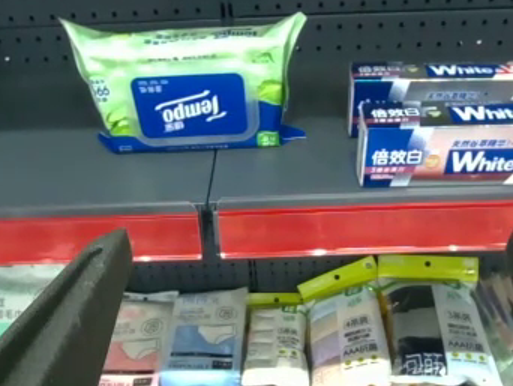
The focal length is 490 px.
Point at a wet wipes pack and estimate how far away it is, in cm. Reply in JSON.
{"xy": [185, 83], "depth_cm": 40.2}
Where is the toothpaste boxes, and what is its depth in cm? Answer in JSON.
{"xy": [489, 120], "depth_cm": 35.9}
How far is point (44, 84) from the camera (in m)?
0.57
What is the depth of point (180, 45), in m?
0.39
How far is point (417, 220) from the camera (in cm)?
38.0
